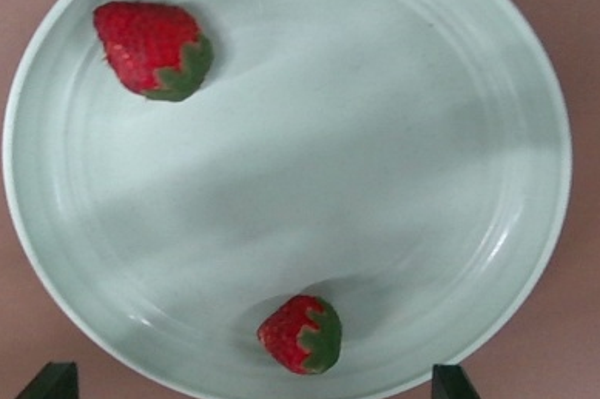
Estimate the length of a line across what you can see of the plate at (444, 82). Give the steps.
Actual size ≈ 19.4 cm
Opposite edges: (2, 157), (571, 157)
Size in pixels = 571 - 2 = 569 px
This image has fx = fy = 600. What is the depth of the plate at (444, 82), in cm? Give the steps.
Depth = focal length * actual size / size in pixels = 600 * 19.4 / 569 = 20.5 cm
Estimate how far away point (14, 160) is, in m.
0.206
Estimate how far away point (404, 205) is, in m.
0.235
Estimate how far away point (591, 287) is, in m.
0.255
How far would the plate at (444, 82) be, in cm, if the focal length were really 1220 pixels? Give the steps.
Depth = focal length * actual size / size in pixels = 1220 * 19.4 / 569 = 41.6 cm
